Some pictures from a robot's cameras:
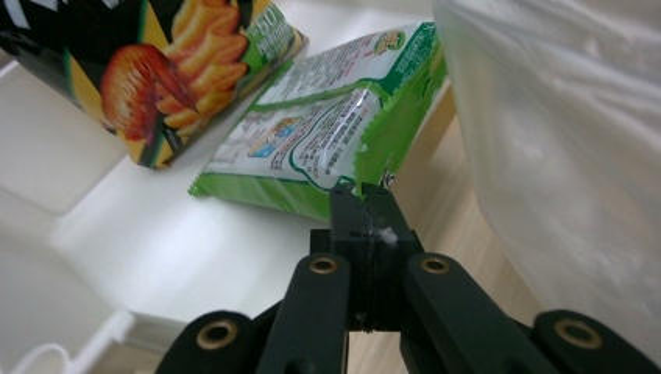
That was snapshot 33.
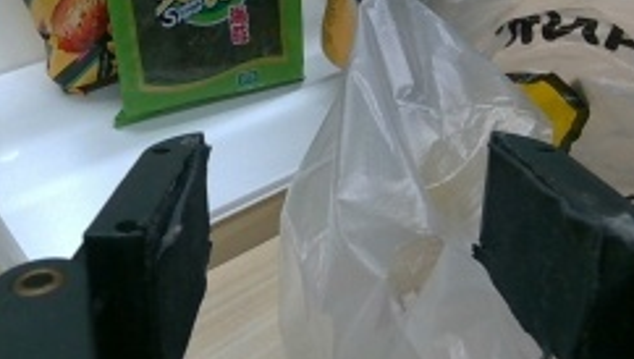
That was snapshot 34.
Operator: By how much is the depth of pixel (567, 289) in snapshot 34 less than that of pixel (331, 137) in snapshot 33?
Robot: 1.5 in
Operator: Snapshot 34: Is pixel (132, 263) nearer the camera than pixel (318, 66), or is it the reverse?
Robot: pixel (132, 263)
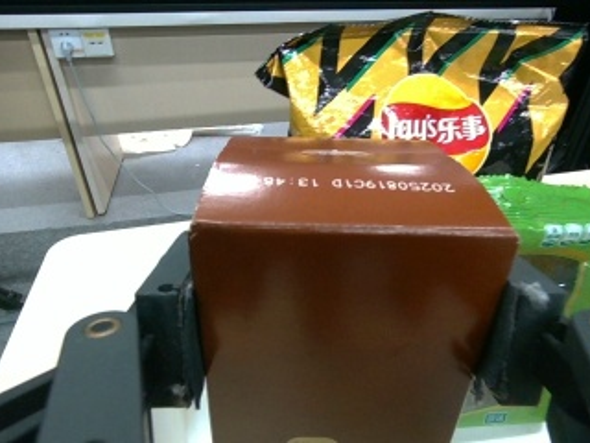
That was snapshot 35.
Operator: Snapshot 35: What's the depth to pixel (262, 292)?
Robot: 2.8 in
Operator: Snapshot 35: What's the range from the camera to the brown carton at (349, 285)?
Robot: 2.8 in
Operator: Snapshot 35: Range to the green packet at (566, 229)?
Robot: 6.8 in
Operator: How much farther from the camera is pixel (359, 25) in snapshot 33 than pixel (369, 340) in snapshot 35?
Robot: 7.5 in
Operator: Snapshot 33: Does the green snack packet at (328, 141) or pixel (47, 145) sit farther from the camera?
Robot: pixel (47, 145)
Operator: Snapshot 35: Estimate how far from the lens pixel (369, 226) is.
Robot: 2.7 in
